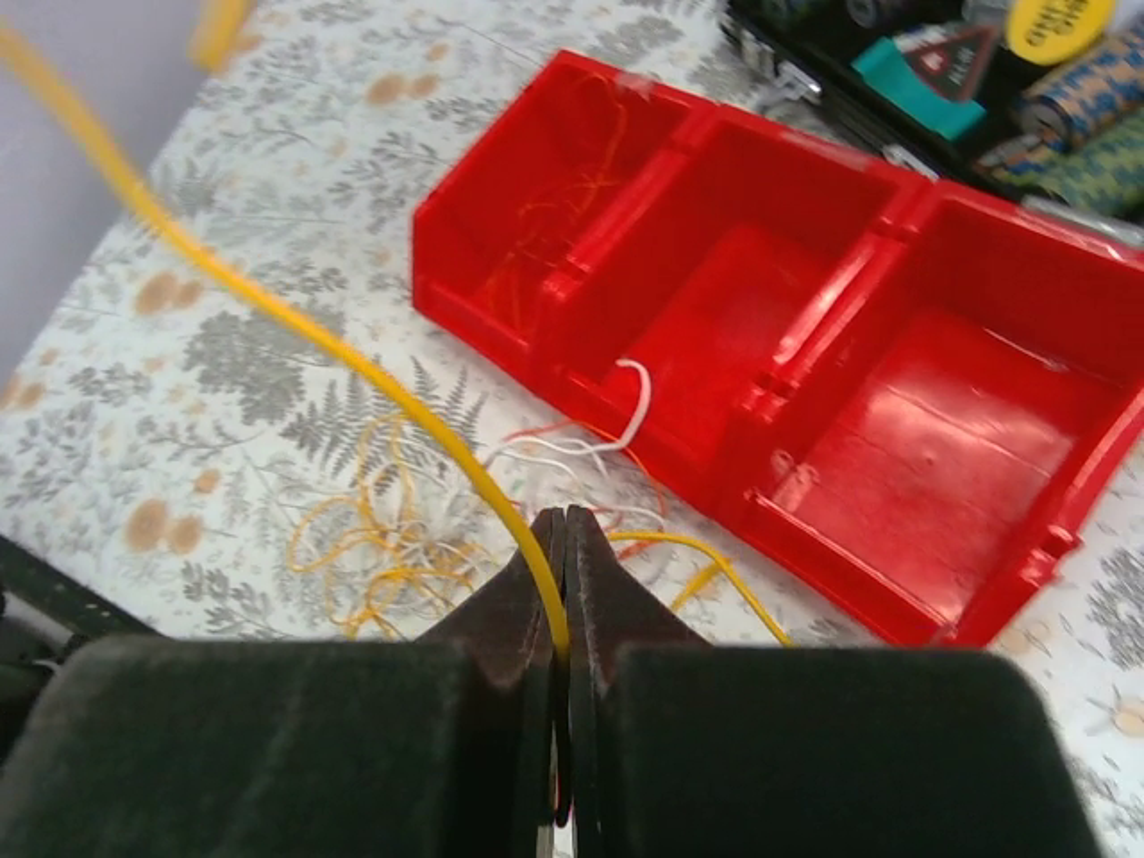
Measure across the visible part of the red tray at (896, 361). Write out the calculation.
True size ≈ 17.9 cm
Opposite edges: (670, 487), (893, 167)
Size in the image = √((893 − 670)² + (487 − 167)²) = 390 px
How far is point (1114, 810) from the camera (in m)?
0.270
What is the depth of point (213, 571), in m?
0.461
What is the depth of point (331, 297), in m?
0.525
